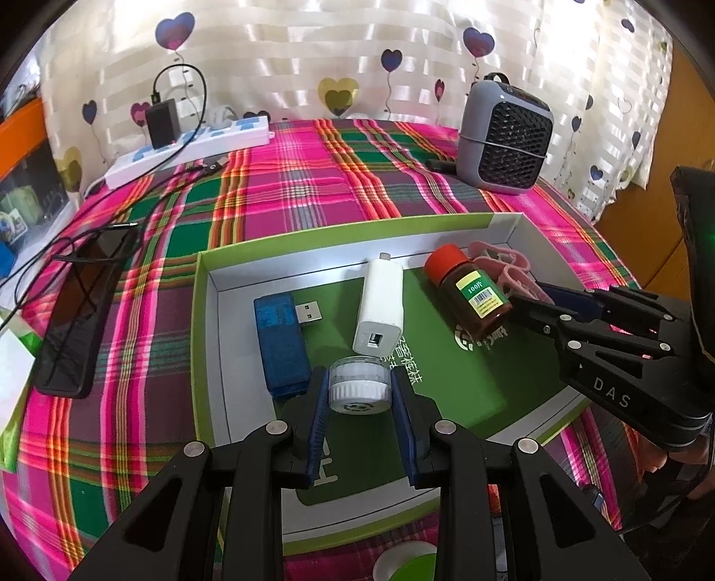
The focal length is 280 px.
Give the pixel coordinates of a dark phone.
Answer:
(76, 313)

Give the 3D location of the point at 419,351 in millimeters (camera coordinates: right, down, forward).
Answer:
(35, 26, 147)

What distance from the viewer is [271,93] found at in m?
0.327

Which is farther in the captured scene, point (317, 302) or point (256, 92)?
point (256, 92)

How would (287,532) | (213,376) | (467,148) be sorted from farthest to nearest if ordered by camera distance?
1. (467,148)
2. (213,376)
3. (287,532)

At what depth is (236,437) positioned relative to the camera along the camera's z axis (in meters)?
0.109

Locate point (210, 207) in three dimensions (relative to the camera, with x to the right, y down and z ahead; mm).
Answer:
(-132, -87, 213)

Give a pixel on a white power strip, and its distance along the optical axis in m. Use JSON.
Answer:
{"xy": [188, 150], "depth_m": 0.269}

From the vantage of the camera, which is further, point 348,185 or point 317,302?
point 348,185

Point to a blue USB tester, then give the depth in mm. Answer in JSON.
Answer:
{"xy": [279, 340], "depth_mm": 127}

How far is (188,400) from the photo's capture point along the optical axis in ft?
0.385

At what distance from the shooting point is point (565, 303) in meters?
0.145

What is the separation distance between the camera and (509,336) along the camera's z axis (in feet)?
0.517

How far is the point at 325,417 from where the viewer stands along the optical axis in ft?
0.320

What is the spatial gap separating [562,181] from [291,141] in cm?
78.0

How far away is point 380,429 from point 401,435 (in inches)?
1.60

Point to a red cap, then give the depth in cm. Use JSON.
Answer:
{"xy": [444, 262], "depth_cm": 15.5}

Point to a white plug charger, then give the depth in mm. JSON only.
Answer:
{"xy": [380, 309], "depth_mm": 121}

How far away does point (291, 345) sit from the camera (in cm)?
12.6

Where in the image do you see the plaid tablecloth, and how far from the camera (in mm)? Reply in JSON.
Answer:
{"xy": [291, 192], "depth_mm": 230}

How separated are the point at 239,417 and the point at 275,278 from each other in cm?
8.6

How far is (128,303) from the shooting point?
0.147m

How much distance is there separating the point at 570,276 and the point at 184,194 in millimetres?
355
